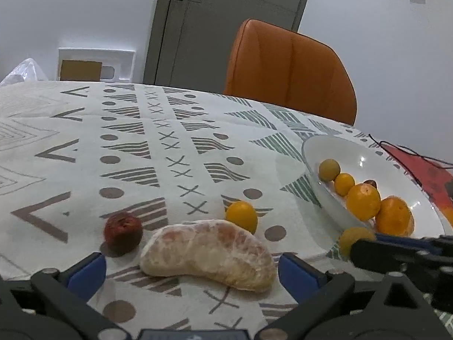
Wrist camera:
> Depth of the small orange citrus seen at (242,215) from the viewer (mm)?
197 mm
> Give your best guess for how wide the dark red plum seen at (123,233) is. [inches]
1.0 in
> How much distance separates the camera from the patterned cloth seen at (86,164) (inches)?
8.9 in
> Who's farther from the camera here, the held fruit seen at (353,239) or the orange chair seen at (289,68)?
the orange chair
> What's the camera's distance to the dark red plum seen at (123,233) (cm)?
16.5 cm
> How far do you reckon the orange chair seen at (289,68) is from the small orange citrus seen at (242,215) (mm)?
670 mm
